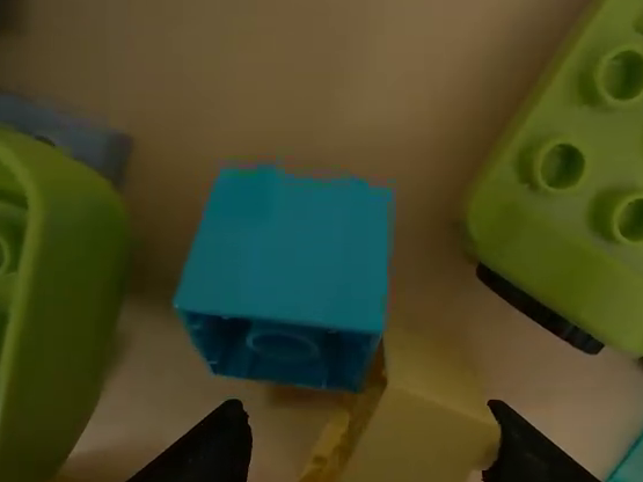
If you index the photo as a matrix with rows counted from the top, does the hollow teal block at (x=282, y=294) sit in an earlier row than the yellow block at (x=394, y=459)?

Yes

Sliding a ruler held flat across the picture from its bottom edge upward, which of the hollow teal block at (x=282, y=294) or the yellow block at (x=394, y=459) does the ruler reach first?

The yellow block

